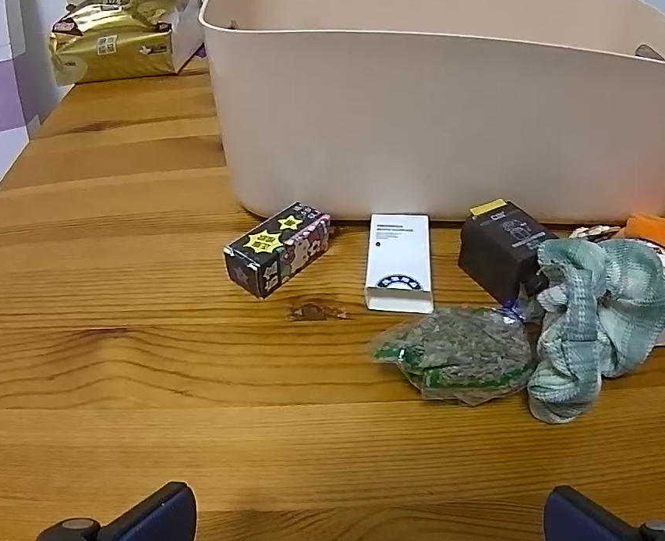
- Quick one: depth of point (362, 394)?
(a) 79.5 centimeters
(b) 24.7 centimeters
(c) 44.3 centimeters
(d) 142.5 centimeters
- (b)
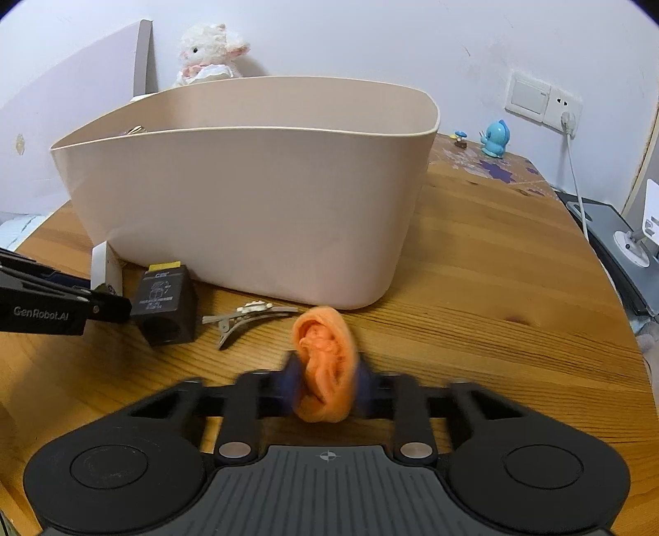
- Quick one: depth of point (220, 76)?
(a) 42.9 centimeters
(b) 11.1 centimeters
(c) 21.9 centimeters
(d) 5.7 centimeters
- (a)
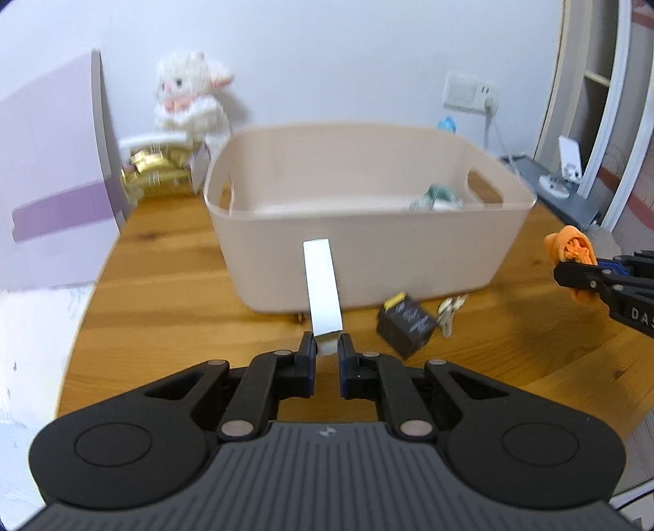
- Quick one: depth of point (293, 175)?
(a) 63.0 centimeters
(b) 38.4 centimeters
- (b)
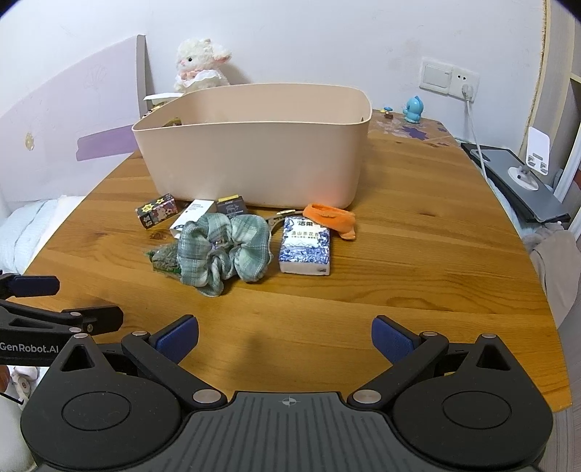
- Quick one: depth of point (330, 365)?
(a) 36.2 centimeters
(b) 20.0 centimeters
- (b)
